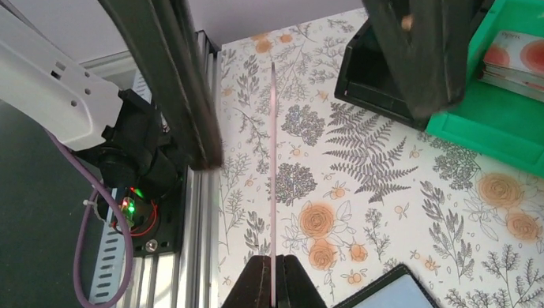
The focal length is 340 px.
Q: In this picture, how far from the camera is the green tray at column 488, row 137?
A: Somewhere near 34.4 centimeters.
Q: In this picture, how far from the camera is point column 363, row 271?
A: Somewhere near 34.9 centimeters.
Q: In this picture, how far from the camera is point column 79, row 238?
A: Somewhere near 44.3 centimeters.
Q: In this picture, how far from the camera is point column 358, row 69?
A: Somewhere near 44.1 centimeters.
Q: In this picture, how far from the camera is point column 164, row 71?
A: Somewhere near 6.5 centimeters.
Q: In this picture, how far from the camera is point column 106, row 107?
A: Somewhere near 32.6 centimeters.
